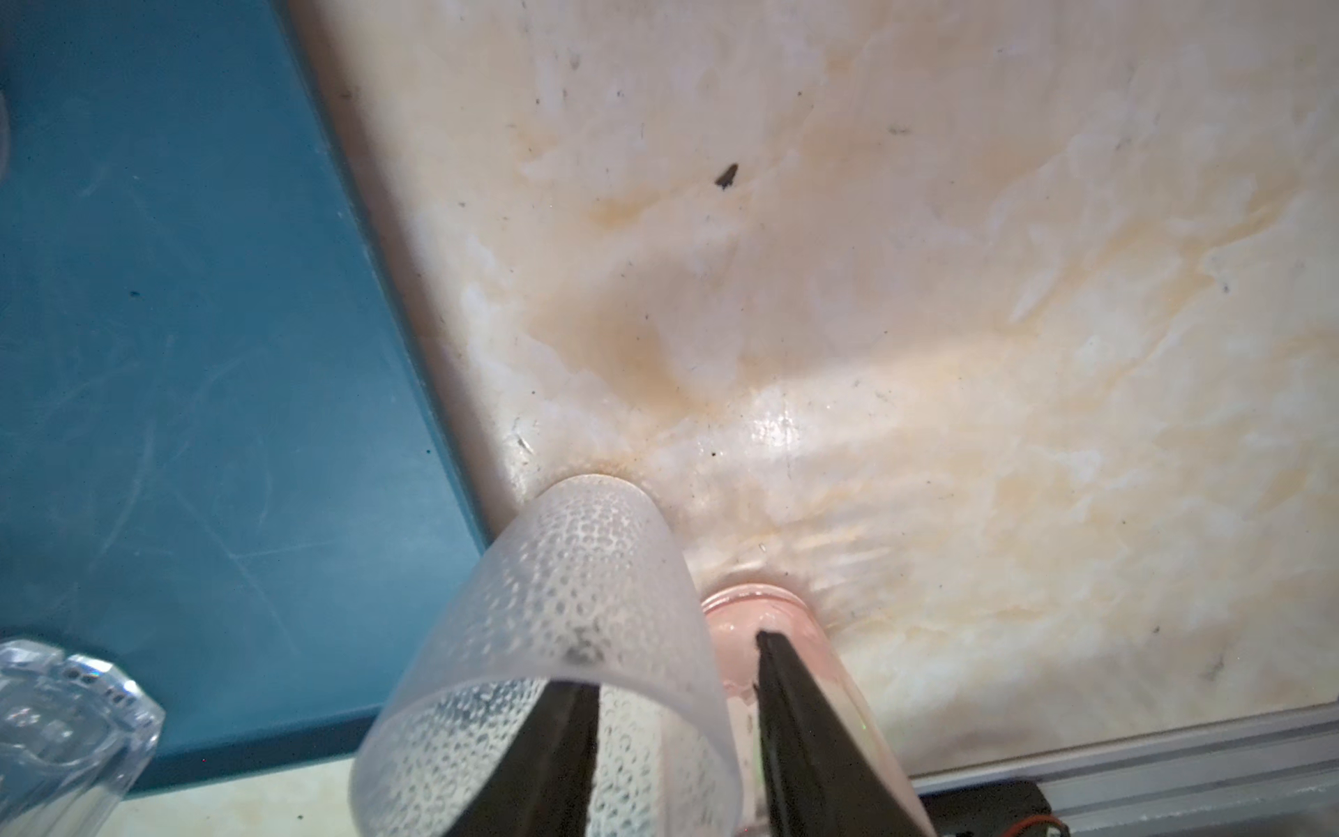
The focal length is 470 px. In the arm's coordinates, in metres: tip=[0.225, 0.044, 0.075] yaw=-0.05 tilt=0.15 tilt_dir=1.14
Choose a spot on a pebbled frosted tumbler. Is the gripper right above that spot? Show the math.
Pebbled frosted tumbler: at (579, 635)
Where the gripper would land: (664, 506)
Offset right in the picture ≈ -0.018 m
Offset up in the picture ≈ 0.015 m, after correcting for the viewing angle (in raw pixels, the point is below the landing spot)
Picture right, in the arm's axes = (cos(yaw), sin(yaw)) = (cos(-0.05), sin(-0.05)) = (0.999, -0.050)
Picture up, in the arm's axes = (-sin(yaw), cos(yaw)) = (0.050, 0.999)
Move = offset right × picture right + offset up × picture up = -0.018 × (0.999, -0.050) + 0.015 × (0.050, 0.999) = (-0.017, 0.016) m
Target = tip + move = (0.225, 0.044) + (-0.017, 0.016) = (0.208, 0.060) m
Distance to move = √((-0.017)² + 0.016²) = 0.023 m
Lined up (within 0.02 m)? 0.023 ≥ 0.02, so no
